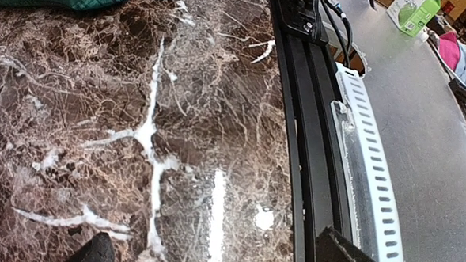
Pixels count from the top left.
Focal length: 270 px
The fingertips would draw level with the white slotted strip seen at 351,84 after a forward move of 0.216 metres.
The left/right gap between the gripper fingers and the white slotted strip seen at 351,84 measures 0.165 metres to the right.
